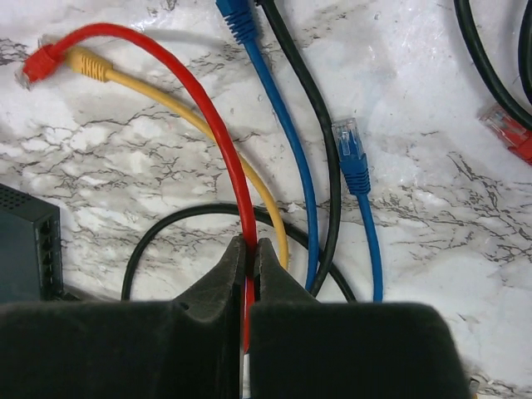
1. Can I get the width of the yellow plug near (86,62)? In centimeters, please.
I'd say 1.4cm.
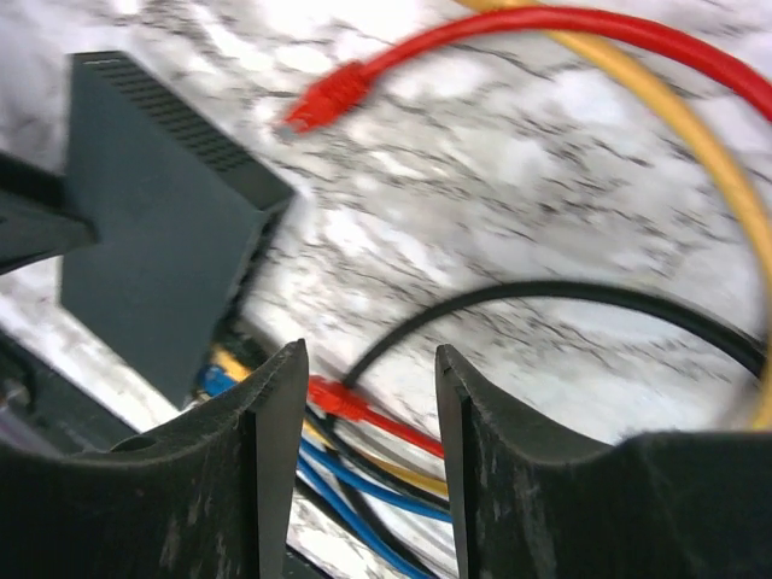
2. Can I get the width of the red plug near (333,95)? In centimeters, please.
I'd say 1.3cm.
